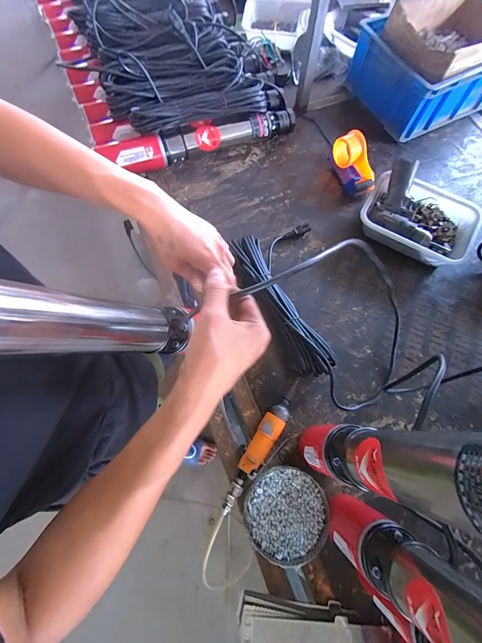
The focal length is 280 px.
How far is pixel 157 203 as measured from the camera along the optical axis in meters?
0.33

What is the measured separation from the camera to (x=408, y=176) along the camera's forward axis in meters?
0.65

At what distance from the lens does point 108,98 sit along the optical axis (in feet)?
2.30

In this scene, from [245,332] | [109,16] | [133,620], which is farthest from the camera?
[133,620]

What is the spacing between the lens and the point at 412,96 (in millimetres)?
730

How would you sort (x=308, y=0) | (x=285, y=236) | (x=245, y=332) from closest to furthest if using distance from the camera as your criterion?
(x=245, y=332) < (x=285, y=236) < (x=308, y=0)

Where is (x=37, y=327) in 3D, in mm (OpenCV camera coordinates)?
(-167, 5, 234)

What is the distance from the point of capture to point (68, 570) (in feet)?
0.76

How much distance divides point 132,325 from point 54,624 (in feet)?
0.86

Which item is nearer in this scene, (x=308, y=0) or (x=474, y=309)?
(x=474, y=309)

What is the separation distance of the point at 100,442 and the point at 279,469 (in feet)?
1.00

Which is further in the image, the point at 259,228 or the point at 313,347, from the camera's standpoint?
the point at 259,228

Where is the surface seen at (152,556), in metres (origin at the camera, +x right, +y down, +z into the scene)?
(-0.399, 1.057, 1.281)

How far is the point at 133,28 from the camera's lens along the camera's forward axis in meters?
0.80

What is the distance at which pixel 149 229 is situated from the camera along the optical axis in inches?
13.15

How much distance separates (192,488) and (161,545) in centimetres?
34.2

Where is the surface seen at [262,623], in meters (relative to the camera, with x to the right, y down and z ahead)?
(0.033, 0.464, 0.438)

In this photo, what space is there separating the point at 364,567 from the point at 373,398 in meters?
0.30

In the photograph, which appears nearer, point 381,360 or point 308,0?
point 381,360

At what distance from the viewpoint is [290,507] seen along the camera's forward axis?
494 mm

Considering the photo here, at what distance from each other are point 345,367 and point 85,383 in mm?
486

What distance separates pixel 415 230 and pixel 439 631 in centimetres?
65.6

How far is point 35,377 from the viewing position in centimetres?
28.2
